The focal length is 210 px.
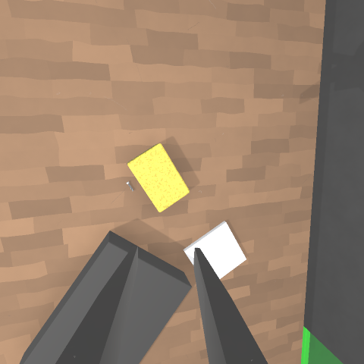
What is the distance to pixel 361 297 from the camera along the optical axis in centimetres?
51.9

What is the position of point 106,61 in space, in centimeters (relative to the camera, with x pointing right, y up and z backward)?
(-11.3, 18.1, -30.8)

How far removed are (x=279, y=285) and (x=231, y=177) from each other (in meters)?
0.278

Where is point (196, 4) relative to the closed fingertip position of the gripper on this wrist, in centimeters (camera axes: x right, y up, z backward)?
(3.2, 32.3, -21.9)

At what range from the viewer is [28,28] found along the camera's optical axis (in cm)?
27.3

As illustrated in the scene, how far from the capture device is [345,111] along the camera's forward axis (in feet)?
1.692

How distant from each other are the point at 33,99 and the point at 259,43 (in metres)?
0.378

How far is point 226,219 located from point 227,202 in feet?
0.113

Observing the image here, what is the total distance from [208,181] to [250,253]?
18.2 cm

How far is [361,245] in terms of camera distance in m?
0.509

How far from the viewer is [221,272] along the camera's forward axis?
0.417 metres

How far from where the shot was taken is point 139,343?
34.4 centimetres

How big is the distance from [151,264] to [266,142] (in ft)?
1.000

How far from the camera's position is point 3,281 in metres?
0.310

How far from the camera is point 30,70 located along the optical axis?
28.1 centimetres

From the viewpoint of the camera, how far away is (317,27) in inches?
15.96

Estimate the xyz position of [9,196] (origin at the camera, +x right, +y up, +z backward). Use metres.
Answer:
(-0.255, -0.022, -0.296)

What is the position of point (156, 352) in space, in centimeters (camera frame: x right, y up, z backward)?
(-5.0, -33.7, -41.1)

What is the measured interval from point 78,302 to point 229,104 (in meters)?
0.403
